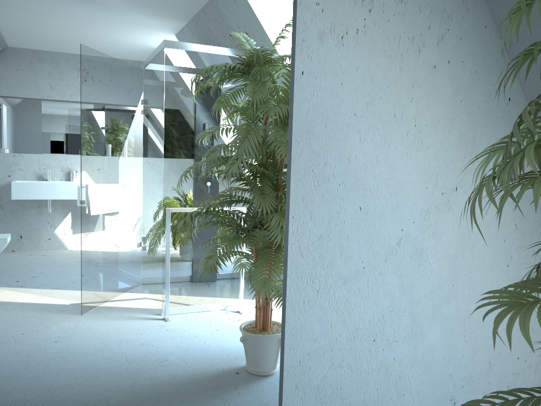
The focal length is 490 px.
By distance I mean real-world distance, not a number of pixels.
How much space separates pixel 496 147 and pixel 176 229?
95cm

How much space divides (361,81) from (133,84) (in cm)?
79

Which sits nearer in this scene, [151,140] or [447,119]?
[151,140]

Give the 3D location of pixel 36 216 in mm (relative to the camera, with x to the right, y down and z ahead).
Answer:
(-663, 38, 1385)

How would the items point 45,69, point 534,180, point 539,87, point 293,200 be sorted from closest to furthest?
point 534,180, point 45,69, point 293,200, point 539,87

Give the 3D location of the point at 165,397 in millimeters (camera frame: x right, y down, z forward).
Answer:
(-341, 633, 1584)

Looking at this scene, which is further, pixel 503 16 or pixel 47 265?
pixel 503 16

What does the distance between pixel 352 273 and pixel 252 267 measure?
40 cm

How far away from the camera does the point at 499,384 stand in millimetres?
2172

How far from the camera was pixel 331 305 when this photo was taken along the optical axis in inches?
70.2

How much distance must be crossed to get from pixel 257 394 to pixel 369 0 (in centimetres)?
145

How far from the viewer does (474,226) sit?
2.02 metres

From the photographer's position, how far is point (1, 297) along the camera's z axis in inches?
53.9

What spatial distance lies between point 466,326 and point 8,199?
179 cm

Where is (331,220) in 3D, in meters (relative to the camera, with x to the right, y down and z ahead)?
(0.22, 0.06, 1.75)

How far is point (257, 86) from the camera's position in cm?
161

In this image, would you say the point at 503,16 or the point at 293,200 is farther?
the point at 503,16

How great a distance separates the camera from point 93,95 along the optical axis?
55.7 inches

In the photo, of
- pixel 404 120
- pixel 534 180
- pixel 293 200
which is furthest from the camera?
pixel 404 120

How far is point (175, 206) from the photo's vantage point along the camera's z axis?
1538mm

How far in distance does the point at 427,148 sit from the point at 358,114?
338mm

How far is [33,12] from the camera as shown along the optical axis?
52.6 inches

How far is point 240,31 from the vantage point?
5.15 ft
